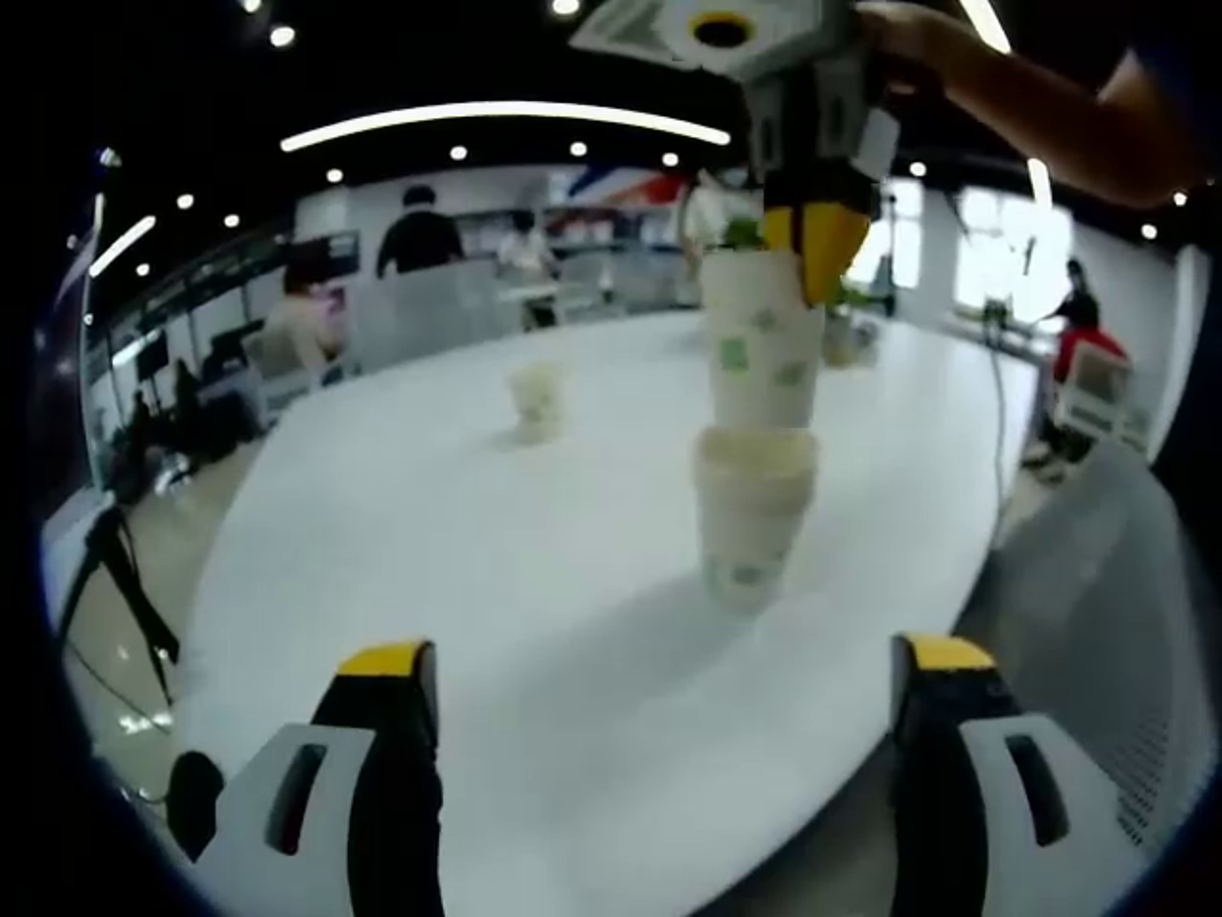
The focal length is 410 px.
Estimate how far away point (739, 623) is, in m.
0.240
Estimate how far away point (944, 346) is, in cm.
119.3
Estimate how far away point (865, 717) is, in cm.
17.0
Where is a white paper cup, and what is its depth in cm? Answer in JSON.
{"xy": [753, 472], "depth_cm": 19.9}
